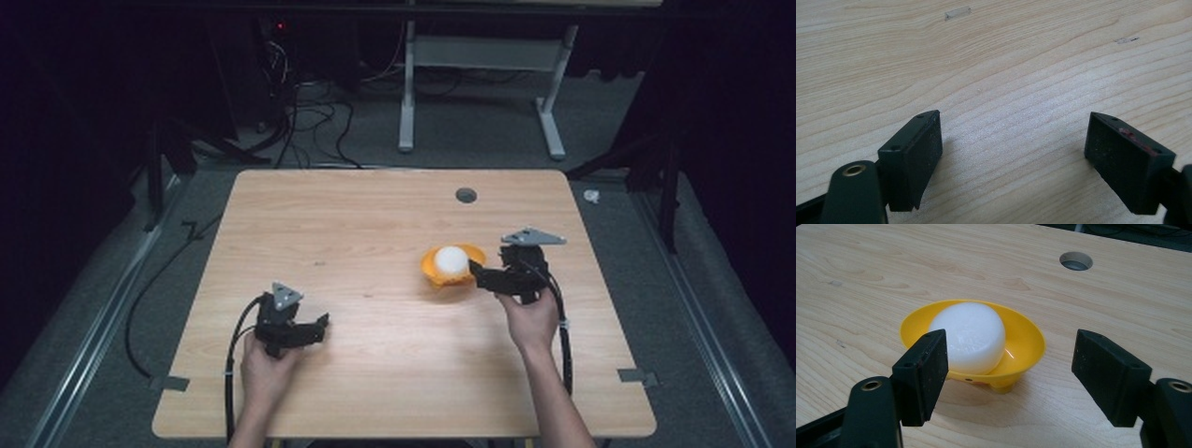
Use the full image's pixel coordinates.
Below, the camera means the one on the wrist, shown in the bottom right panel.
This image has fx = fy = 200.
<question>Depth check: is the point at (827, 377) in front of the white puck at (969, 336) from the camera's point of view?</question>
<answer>no</answer>
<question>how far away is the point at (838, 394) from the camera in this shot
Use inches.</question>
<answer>8.1 in</answer>
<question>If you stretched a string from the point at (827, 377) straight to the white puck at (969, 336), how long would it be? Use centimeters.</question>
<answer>17.6 cm</answer>
